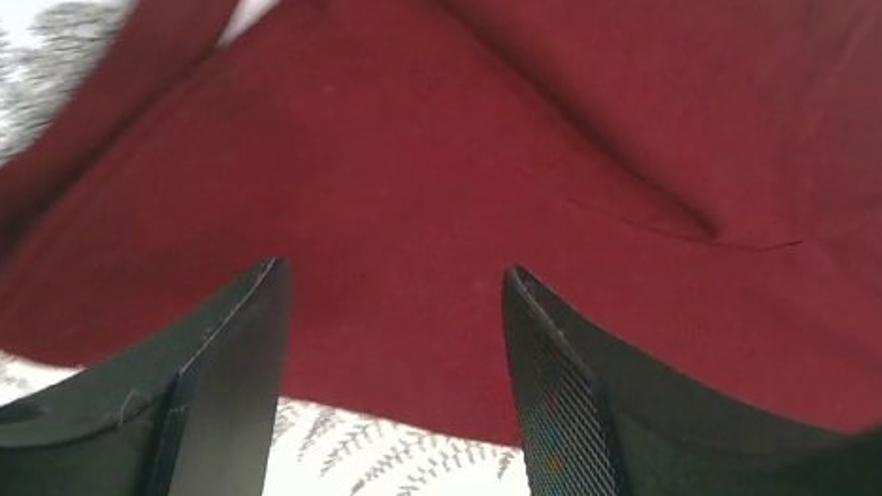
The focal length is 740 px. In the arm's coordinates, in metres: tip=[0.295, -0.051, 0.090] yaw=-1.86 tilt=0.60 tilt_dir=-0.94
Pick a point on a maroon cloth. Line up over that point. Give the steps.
Maroon cloth: pixel (592, 40)
Going straight down, the gripper lands at: (295, 156)
Gap right in the picture: about 0.092 m
Gap up in the picture: about 0.027 m
Picture right, in the arm's axes = (cos(yaw), sin(yaw)) = (cos(-1.86), sin(-1.86)) = (-0.285, -0.958)
Picture up, in the arm's axes = (-sin(yaw), cos(yaw)) = (0.958, -0.285)
Move = gap right * picture right + gap up * picture up = 0.092 * (-0.285, -0.958) + 0.027 * (0.958, -0.285) = (0.000, -0.096) m
New position = tip + move = (0.295, -0.051) + (0.000, -0.096) = (0.295, -0.147) m
Distance to move = sqrt(0.000^2 + (-0.096)^2) = 0.096 m
Lined up to begin with (within 0.02 m)? 0.096 >= 0.02, so no
